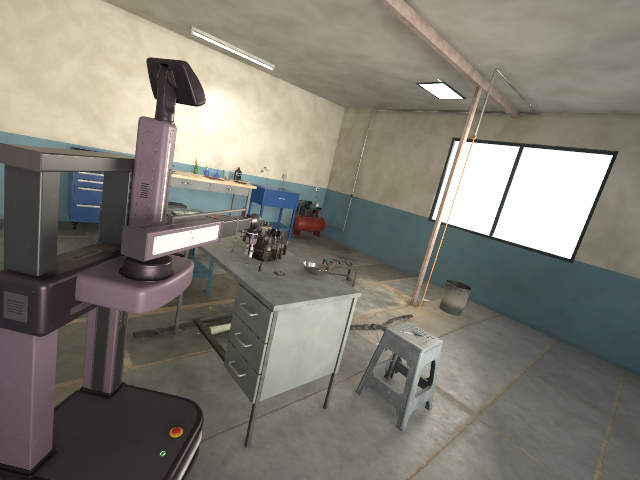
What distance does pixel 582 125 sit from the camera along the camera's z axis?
149.74 inches

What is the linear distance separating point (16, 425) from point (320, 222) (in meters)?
5.766

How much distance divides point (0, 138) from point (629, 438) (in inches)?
254.38

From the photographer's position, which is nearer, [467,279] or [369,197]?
[467,279]

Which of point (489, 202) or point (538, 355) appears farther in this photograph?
point (489, 202)

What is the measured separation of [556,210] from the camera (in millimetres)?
4042

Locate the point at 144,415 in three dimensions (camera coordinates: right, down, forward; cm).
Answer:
(-70.8, 70.8, 128.3)

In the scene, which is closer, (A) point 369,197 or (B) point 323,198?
(A) point 369,197

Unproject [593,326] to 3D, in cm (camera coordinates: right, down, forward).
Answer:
(318.6, 100.8, 370.4)

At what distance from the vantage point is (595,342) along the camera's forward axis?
368.9 cm

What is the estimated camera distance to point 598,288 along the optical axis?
144.76 inches

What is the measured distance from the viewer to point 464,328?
3630 millimetres

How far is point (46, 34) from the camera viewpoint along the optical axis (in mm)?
3520

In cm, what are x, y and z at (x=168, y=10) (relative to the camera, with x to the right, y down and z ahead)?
(-170.5, -258.3, 357.8)

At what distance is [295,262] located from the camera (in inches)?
79.71

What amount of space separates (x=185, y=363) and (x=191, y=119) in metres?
3.907

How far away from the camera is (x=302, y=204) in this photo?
21.072 feet

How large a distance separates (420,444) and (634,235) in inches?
138.45

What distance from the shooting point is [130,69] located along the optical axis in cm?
409.9

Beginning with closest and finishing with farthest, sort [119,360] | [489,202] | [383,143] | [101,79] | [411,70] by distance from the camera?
[119,360] → [411,70] → [101,79] → [489,202] → [383,143]

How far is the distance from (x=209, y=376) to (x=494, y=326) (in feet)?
11.268

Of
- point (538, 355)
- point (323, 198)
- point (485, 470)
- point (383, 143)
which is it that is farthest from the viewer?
point (323, 198)

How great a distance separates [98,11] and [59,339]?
386.6 centimetres
